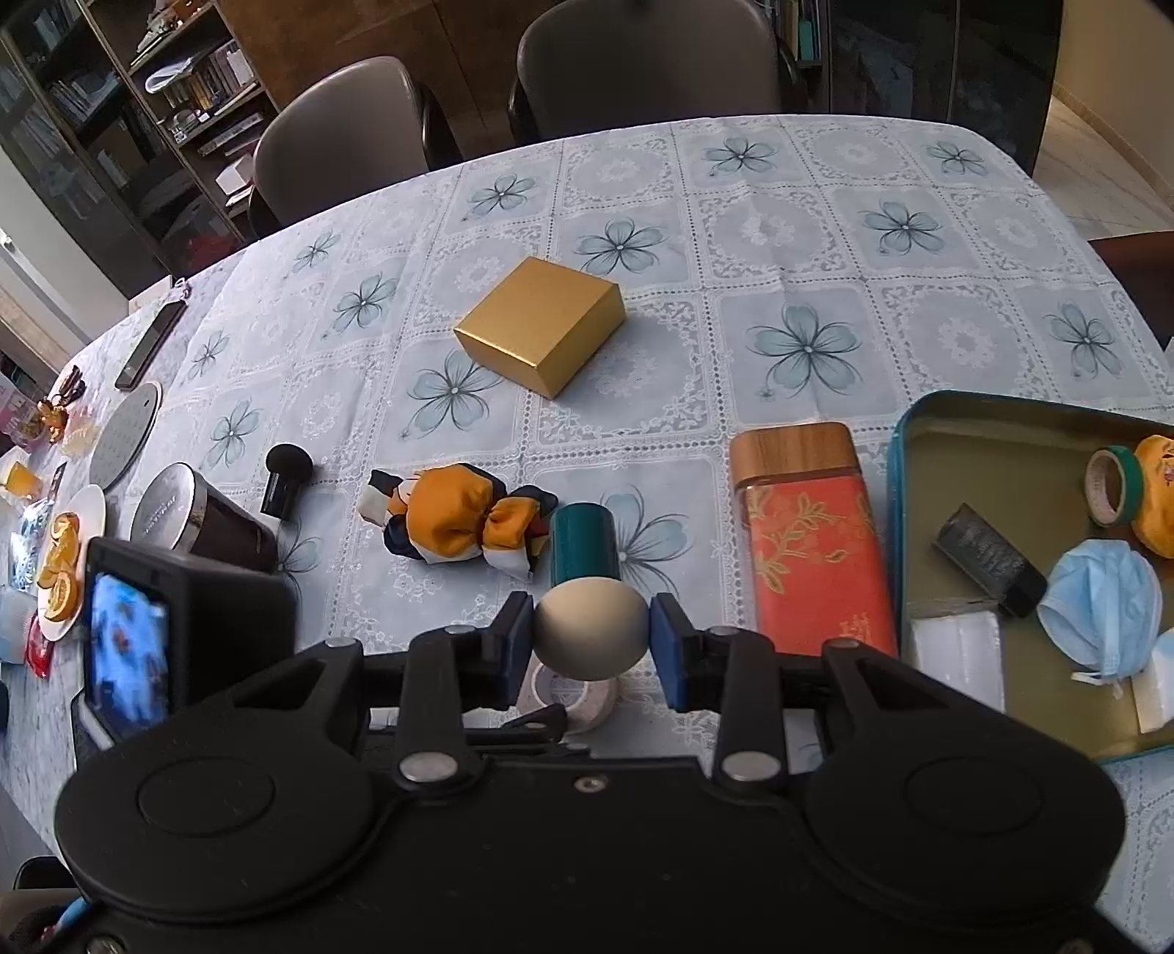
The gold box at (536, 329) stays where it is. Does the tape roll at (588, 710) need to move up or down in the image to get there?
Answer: up
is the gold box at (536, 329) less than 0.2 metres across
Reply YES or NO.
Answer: YES
